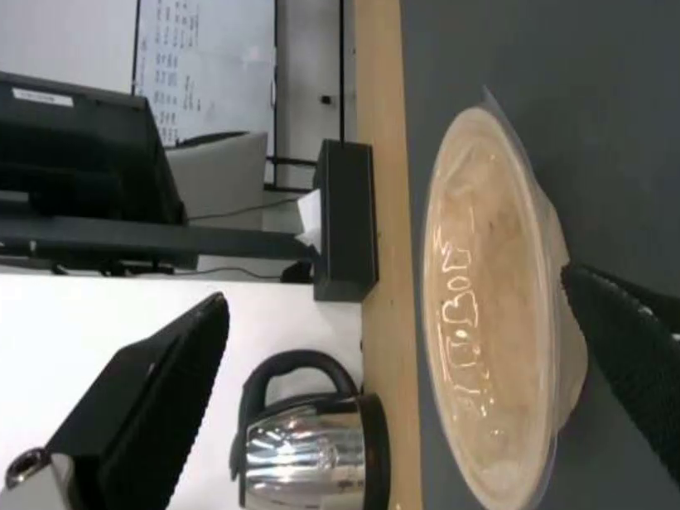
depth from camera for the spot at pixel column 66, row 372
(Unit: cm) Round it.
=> 66 centimetres
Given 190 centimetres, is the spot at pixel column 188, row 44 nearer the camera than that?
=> no
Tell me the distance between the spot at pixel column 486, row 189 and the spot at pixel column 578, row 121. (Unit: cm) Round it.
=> 7 centimetres
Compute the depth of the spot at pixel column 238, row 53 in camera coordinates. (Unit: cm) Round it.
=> 269 centimetres
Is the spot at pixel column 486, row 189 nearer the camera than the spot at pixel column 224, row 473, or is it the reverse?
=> the spot at pixel column 486, row 189
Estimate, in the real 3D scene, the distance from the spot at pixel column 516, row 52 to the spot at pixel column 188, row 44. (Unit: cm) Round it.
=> 267 centimetres
